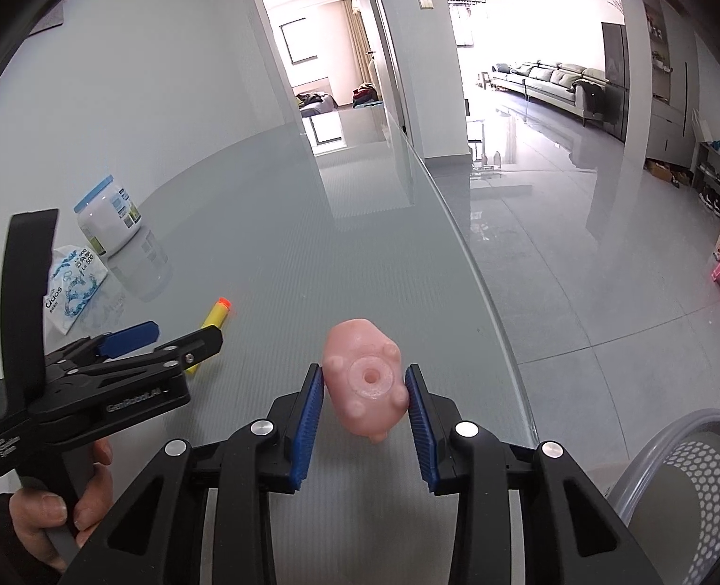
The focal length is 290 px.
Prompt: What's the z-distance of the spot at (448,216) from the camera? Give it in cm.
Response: 25.6 centimetres, roughly.

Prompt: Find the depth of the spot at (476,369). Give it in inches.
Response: It's about 5.9 inches away.

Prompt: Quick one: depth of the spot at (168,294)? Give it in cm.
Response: The spot at (168,294) sits about 28.2 centimetres away.

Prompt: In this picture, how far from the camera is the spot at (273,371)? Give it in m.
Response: 0.179 metres or so.

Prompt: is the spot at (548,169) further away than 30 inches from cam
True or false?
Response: true

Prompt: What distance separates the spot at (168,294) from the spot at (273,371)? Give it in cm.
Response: Estimated: 20.1 centimetres.

